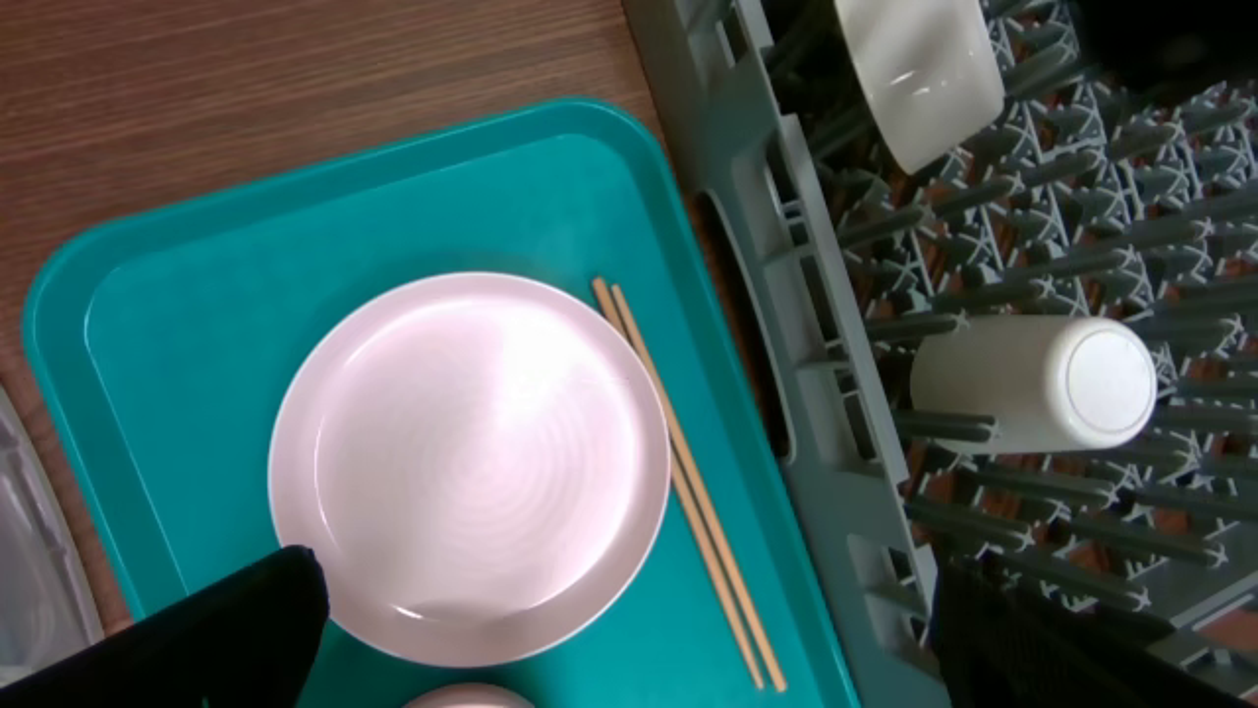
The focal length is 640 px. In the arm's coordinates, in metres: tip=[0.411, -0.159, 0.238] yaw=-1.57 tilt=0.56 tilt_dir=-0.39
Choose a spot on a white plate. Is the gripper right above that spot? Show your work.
White plate: at (468, 480)
Where the gripper would land: (519, 449)
Error right in the image ≈ -0.025 m
Error up in the image ≈ -0.015 m
Image right, in the arm's axes = (cos(yaw), sin(yaw)) = (cos(-1.57), sin(-1.57)) = (0.001, -1.000)
Image up, in the arm's axes = (-sin(yaw), cos(yaw)) = (1.000, 0.001)
Move = error right × image right + error up × image up = -0.025 × (0.001, -1.000) + (-0.015) × (1.000, 0.001) = (-0.015, 0.025) m
New position = tip + move = (0.411, -0.159) + (-0.015, 0.025) = (0.396, -0.134) m
Distance to move = √((-0.015)² + 0.025²) = 0.029 m
Lined up (within 0.02 m)? 0.029 ≥ 0.02, so no
